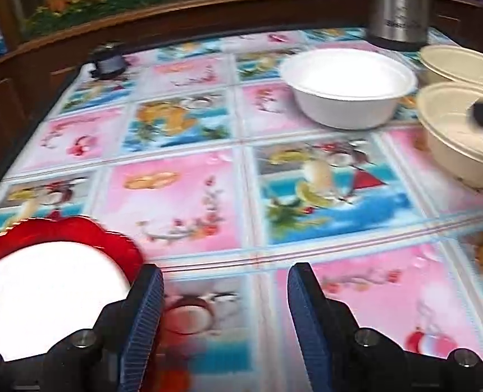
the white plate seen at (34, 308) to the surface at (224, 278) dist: 131 millimetres
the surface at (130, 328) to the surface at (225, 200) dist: 216 millimetres
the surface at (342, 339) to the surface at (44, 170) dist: 395 millimetres
